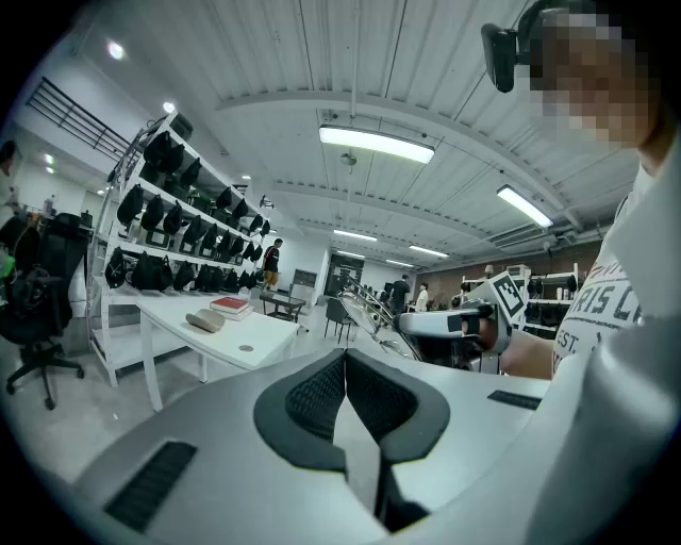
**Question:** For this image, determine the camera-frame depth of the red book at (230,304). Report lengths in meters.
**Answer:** 0.813 m

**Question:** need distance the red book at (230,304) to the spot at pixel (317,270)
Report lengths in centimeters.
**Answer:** 394.6 cm

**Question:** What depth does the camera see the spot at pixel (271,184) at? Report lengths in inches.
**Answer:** 117.1 in

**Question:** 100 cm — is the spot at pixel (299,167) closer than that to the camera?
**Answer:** no

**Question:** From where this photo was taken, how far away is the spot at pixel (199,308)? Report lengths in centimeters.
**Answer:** 76.6 cm

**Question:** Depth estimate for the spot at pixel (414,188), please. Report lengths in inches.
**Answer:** 93.7 in

